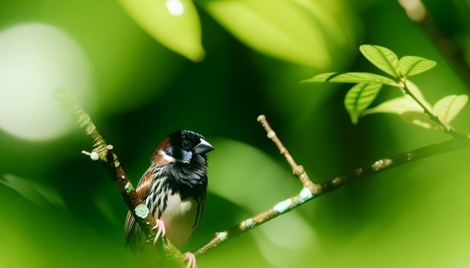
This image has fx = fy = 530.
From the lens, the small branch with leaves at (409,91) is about 40.3cm away.
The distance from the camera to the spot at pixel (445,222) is 52.7cm.
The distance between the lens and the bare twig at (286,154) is 49.3cm.
